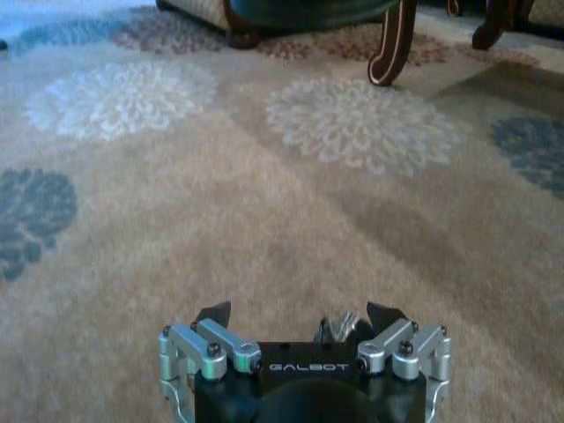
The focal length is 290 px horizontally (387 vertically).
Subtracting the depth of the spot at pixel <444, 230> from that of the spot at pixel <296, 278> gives -6.4 cm.
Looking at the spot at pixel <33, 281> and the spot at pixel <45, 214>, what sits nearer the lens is the spot at pixel <33, 281>.
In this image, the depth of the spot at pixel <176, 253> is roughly 38.1 cm.
